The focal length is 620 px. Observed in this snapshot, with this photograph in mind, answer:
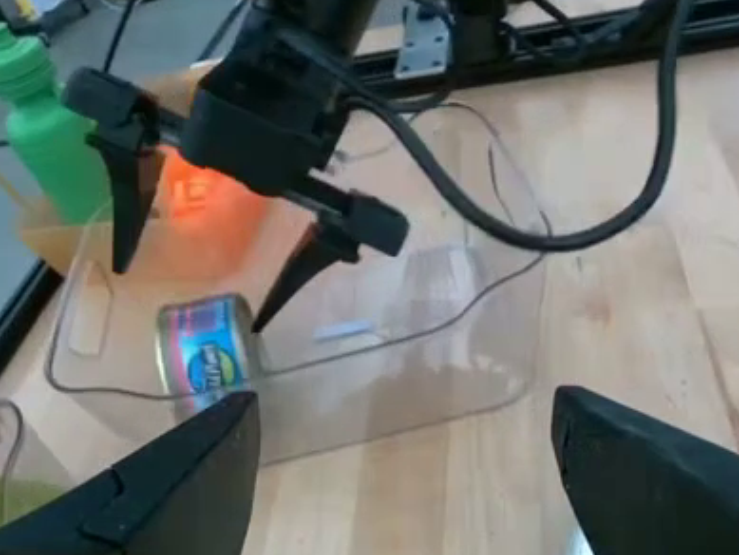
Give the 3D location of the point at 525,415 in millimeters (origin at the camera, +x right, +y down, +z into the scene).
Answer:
(85, 75, 336)

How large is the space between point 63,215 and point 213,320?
248 millimetres

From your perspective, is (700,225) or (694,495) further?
(700,225)

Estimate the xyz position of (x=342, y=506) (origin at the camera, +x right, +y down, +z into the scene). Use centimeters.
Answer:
(-1.4, 12.1, 31.9)

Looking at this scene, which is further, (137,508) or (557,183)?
(557,183)

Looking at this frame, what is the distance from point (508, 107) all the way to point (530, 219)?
0.524 feet

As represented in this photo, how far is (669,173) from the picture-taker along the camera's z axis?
450 millimetres

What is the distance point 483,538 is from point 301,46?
242 mm

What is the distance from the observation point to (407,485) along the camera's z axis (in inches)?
12.60

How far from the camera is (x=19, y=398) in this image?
0.43 meters

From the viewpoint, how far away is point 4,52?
0.42m

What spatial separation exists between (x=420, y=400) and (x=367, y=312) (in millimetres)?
98

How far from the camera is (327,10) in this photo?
275 millimetres

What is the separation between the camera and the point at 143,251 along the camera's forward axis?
18.16 inches

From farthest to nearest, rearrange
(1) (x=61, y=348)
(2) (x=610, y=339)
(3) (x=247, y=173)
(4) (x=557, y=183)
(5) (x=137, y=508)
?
(4) (x=557, y=183) > (2) (x=610, y=339) > (1) (x=61, y=348) > (3) (x=247, y=173) > (5) (x=137, y=508)

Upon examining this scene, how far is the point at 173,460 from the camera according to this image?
7.5 cm

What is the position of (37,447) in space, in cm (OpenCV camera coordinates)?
(-16.6, 8.5, 29.7)

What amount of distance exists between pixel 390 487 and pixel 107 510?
27.6 centimetres

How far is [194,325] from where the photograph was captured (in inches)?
12.51

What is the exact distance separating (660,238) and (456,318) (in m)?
0.15

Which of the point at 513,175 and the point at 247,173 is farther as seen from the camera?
the point at 513,175

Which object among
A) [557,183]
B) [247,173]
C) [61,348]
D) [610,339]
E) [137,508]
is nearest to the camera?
[137,508]

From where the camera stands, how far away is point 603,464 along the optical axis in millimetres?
89
